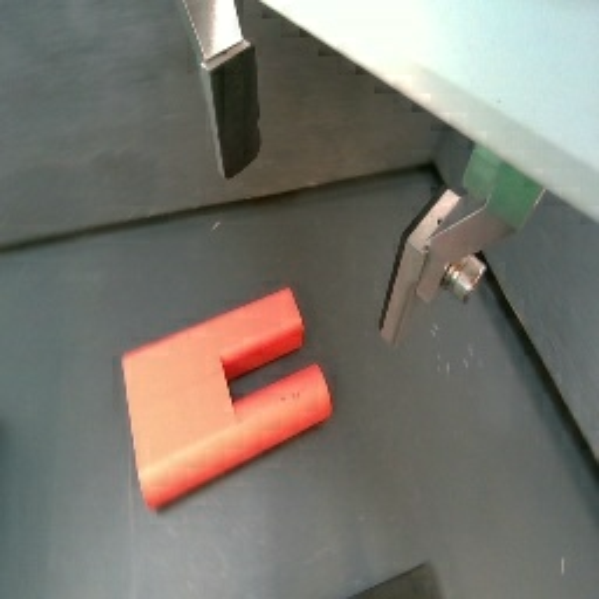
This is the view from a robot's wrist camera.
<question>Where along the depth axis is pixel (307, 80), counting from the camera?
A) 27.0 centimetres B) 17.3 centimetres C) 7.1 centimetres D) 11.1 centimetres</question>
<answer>A</answer>
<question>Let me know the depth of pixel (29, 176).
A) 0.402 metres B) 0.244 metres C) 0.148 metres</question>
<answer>B</answer>
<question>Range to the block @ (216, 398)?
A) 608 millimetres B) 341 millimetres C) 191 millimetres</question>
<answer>C</answer>
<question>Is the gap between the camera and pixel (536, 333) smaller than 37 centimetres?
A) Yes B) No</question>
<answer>A</answer>
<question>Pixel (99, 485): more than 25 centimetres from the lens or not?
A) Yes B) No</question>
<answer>B</answer>
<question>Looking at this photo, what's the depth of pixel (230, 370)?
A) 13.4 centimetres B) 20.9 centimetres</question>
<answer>B</answer>
